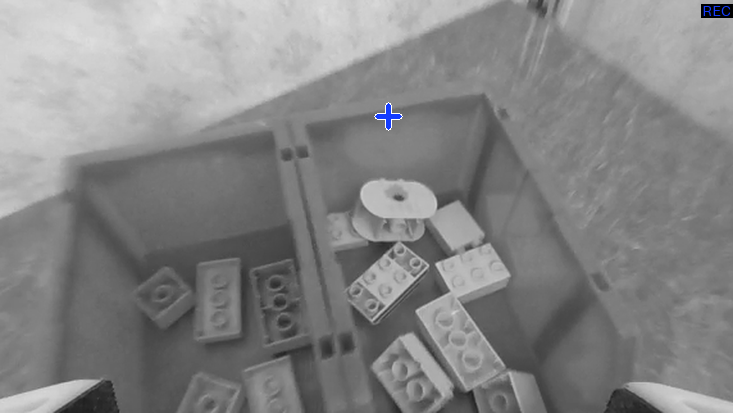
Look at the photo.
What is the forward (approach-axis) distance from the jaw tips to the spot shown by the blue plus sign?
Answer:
28.7 cm
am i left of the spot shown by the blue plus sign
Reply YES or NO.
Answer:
YES
